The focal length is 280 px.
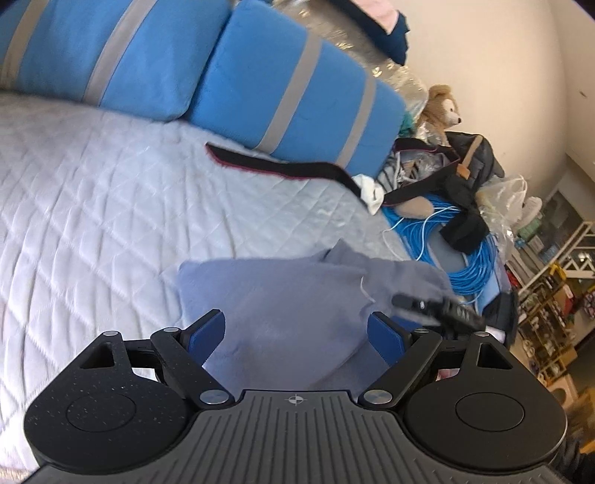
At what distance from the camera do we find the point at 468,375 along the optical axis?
0.061 meters

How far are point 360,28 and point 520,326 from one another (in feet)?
11.786

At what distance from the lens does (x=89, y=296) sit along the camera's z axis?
7.24 inches

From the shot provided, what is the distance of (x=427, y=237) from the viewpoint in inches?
30.96

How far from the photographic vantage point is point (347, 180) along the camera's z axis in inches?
27.86

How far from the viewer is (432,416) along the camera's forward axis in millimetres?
48

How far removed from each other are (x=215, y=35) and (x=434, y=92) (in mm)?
944

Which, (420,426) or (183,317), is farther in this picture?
(183,317)

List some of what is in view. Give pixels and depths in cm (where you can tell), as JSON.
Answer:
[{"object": "grey garment", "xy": [283, 293]}, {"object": "black bag", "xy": [472, 159], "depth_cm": 105.0}, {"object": "quilted bed", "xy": [93, 193], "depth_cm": 25.8}]

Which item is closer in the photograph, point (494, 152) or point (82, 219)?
point (82, 219)

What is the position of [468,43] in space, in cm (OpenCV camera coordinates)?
(83.9, -100.5, 84.5)

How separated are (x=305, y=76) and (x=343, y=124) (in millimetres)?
170

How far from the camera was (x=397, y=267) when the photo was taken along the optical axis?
1.684 feet

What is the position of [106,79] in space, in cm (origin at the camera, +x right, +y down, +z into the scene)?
(-33.5, -30.5, 33.5)

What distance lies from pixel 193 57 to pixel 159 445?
580 millimetres

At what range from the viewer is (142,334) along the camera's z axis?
0.642 ft

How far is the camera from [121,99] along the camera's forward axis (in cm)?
37.9

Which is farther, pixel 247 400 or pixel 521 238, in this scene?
pixel 521 238
